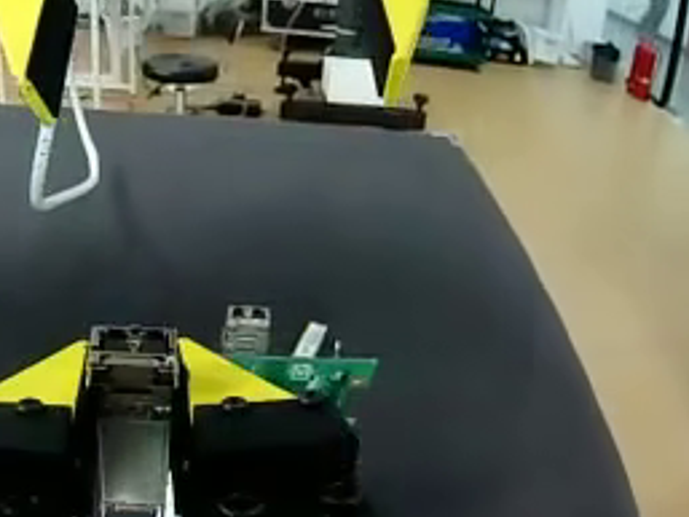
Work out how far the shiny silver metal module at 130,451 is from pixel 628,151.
333.4 centimeters.
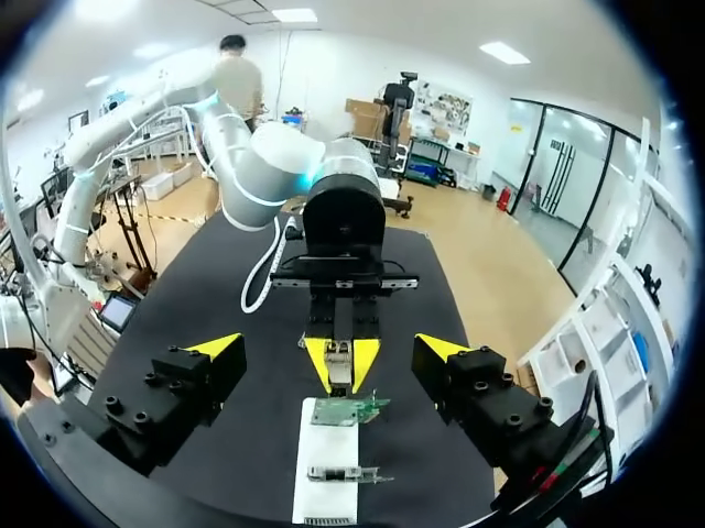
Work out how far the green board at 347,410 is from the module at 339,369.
9.0 centimeters.
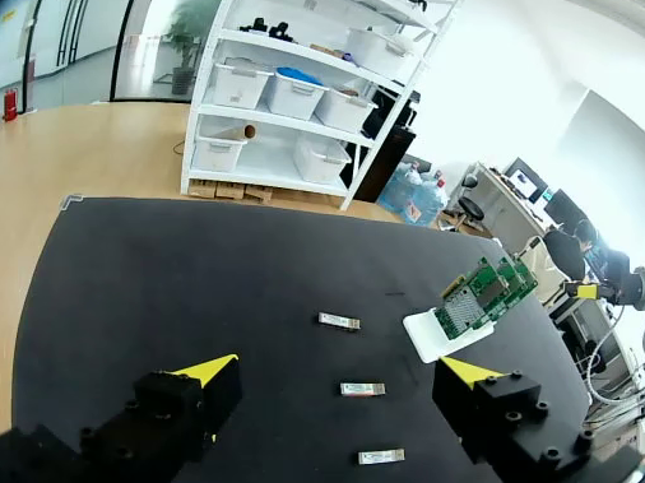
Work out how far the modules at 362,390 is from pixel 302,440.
9.1 centimeters.
